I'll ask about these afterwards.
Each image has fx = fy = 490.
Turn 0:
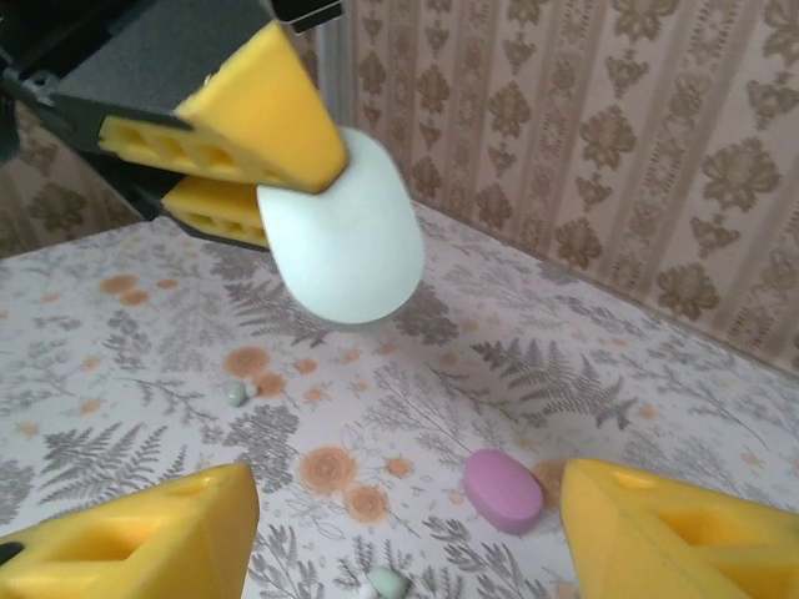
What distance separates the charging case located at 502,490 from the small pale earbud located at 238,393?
23 cm
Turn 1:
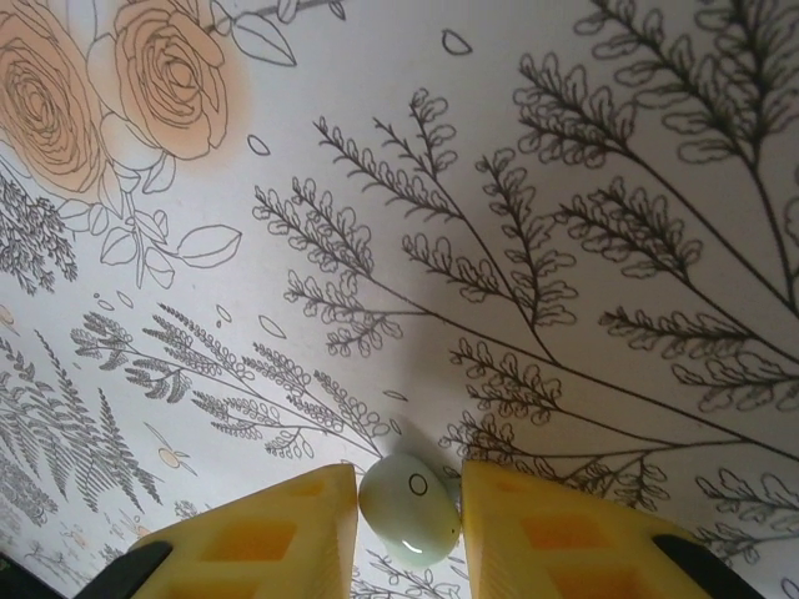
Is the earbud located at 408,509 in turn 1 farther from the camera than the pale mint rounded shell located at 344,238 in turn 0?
no
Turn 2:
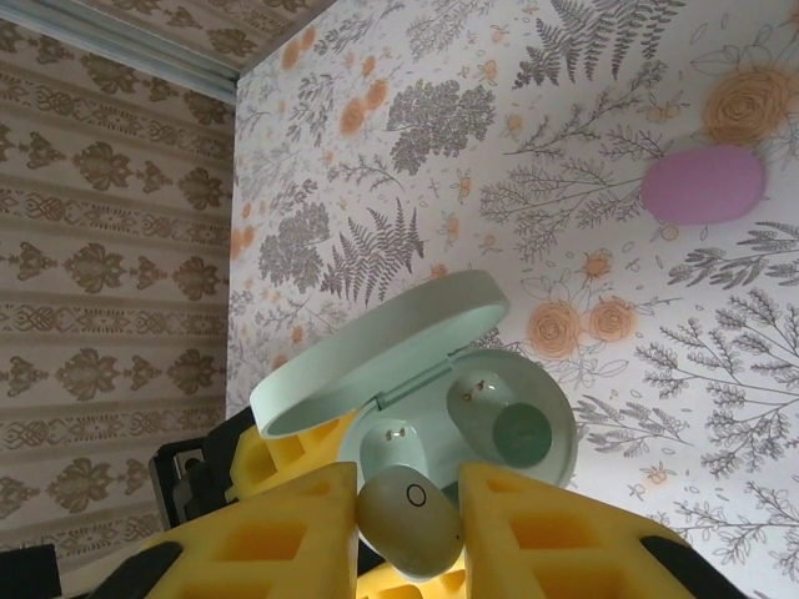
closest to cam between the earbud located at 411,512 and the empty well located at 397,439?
the earbud
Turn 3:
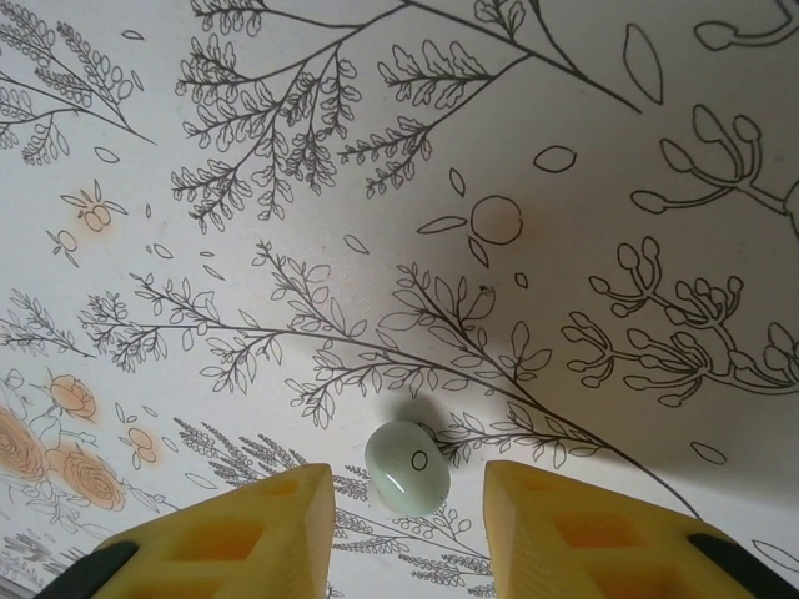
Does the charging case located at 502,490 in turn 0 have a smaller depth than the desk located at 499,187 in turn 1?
no
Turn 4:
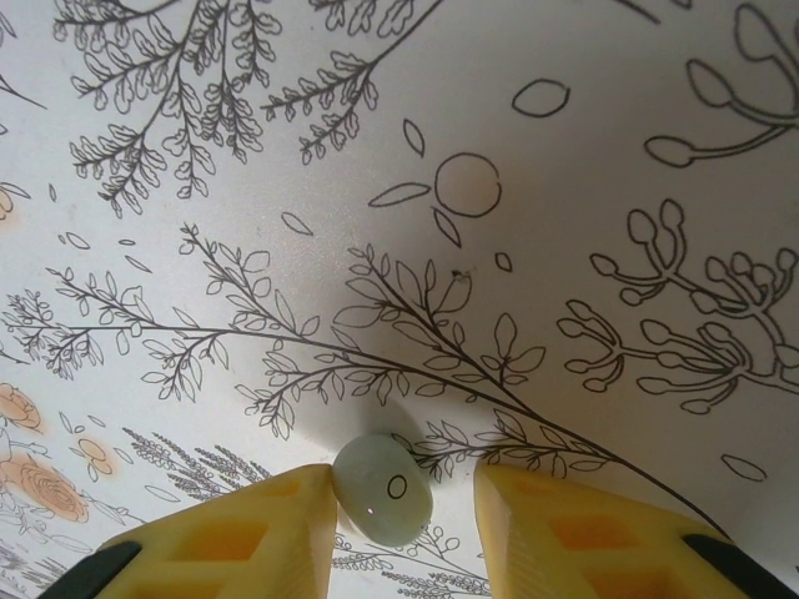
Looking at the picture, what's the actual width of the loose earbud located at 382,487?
2 cm
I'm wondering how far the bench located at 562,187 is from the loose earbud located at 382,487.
6 cm
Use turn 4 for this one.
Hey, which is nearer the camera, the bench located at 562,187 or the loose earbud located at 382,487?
the bench
